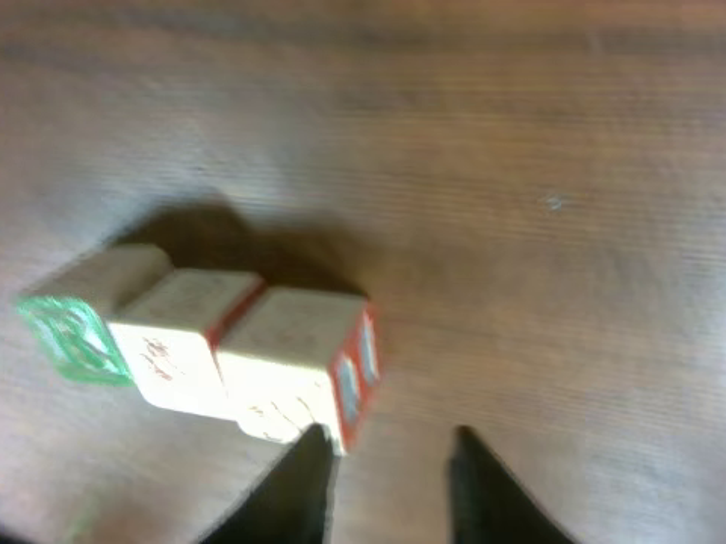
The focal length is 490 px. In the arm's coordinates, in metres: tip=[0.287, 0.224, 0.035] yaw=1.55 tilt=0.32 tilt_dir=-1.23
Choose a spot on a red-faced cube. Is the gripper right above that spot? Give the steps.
Red-faced cube: at (295, 354)
Going straight down, the gripper lands at: (435, 321)
Gap right in the picture ≈ -0.028 m
Gap up in the picture ≈ 0.003 m
Picture right, in the arm's axes = (cos(yaw), sin(yaw)) = (cos(1.55), sin(1.55)) = (0.021, 1.000)
Picture up, in the arm's axes = (-sin(yaw), cos(yaw)) = (-1.000, 0.021)
Move = gap right * picture right + gap up * picture up = -0.028 * (0.021, 1.000) + 0.003 * (-1.000, 0.021) = (-0.004, -0.028) m
Target = tip + move = (0.287, 0.224) + (-0.004, -0.028) = (0.283, 0.196) m
Length of the move = sqrt((-0.004)^2 + (-0.028)^2) = 0.028 m
Lined up (within 0.02 m)? 0.028 >= 0.02, so no
